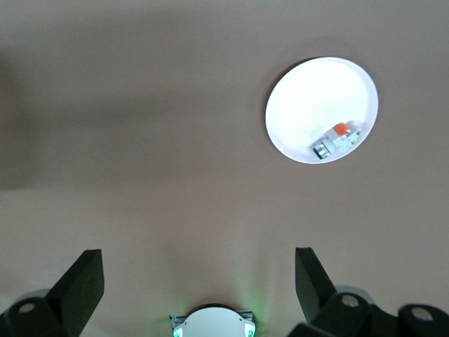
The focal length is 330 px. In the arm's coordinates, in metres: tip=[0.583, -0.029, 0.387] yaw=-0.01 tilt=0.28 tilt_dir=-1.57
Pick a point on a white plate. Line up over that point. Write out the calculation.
White plate: pixel (328, 91)
Where the gripper would land: (210, 77)
Offset right in the image ≈ 0.194 m
Offset up in the image ≈ -0.025 m
Image right, in the arm's axes = (cos(yaw), sin(yaw)) = (cos(-0.01), sin(-0.01)) = (1.000, -0.010)
Image up, in the arm's axes = (-sin(yaw), cos(yaw)) = (0.010, 1.000)
Move = offset right · image right + offset up · image up = 0.194 · (1.000, -0.010) + (-0.025) · (0.010, 1.000) = (0.194, -0.027) m
Goal = tip + move = (0.583, -0.029) + (0.194, -0.027) = (0.777, -0.056) m
Length of the move = √(0.194² + (-0.027)²) = 0.196 m
Lined up before the move (within 0.02 m)? 0.196 ≥ 0.02, so no
